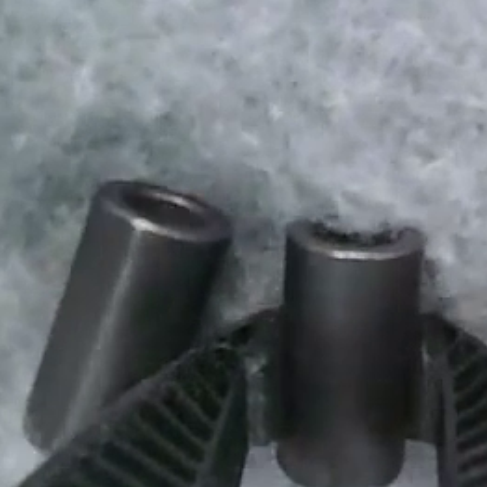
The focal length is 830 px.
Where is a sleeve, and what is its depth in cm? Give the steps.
Location: (348, 302)
Edges: (271, 353), (423, 361)
Span in pixels = sqrt((423 - 271)**2 + (361 - 353)**2) = 152 px
Real span ~ 2.1 cm
Distance = focal length * real span / span in pixels = 830 * 2.1 / 152 = 11.5 cm
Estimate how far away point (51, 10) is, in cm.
10.5
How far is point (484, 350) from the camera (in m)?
0.113
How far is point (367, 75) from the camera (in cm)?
10.7
